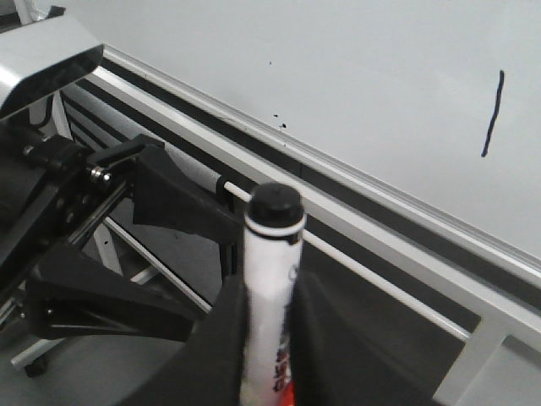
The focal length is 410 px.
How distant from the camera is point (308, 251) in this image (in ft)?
1.527

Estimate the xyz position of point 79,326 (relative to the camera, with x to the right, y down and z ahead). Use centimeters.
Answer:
(-9.0, 6.2, 19.4)

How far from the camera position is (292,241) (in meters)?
0.101

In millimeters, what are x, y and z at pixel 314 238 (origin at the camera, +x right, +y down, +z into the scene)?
(44, 48, 439)

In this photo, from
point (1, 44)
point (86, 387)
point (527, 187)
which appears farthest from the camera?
point (86, 387)

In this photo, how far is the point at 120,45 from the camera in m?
0.512

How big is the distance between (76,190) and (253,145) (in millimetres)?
238

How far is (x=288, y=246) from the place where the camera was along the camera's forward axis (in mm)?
102

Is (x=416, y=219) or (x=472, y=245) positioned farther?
(x=416, y=219)

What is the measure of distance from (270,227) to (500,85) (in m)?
0.210

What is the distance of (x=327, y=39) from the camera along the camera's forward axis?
30.7cm

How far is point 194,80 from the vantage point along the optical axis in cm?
44.0

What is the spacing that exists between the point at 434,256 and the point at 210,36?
0.924 ft

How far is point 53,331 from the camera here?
19.3 cm

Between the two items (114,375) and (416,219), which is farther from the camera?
(114,375)

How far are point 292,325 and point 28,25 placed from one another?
172 mm

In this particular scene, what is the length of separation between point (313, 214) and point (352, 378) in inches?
13.58

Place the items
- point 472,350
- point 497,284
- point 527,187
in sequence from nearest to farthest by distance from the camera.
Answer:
point 527,187, point 497,284, point 472,350

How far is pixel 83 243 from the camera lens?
22.6cm

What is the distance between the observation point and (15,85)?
0.172 meters

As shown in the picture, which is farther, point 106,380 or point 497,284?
point 106,380

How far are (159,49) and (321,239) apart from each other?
0.896 ft

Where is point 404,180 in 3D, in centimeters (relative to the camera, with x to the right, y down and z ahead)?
(10.1, -1.0, 31.9)
